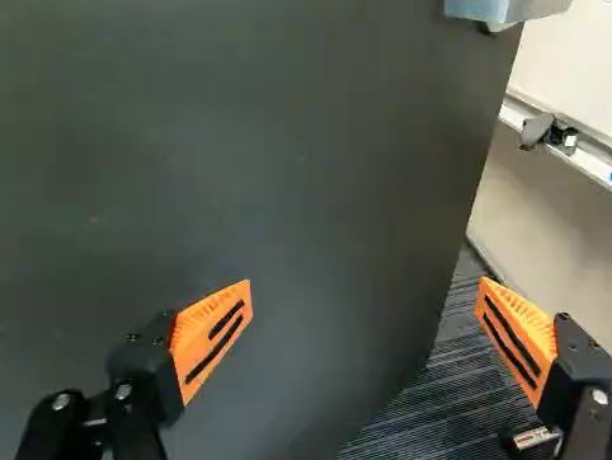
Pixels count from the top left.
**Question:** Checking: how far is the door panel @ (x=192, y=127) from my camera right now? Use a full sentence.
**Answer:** Measured from the camera, the door panel @ (x=192, y=127) is 22.3 centimetres away.

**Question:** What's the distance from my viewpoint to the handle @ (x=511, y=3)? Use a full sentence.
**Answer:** From where the picture was taken, the handle @ (x=511, y=3) is about 23.0 centimetres away.

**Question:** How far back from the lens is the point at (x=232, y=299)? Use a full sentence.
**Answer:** The distance between the lens and the point at (x=232, y=299) is 18.1 centimetres.

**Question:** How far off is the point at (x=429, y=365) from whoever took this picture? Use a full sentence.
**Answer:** Relative to the camera, the point at (x=429, y=365) sits at a depth of 96.6 centimetres.

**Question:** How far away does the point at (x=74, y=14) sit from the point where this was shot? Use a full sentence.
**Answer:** The depth of the point at (x=74, y=14) is 16.6 centimetres.

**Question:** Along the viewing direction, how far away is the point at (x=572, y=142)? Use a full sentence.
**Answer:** From the look of it, the point at (x=572, y=142) is 63.0 centimetres from the camera.

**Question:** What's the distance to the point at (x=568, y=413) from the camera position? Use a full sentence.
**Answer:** The point at (x=568, y=413) has a depth from the camera of 9.3 centimetres.

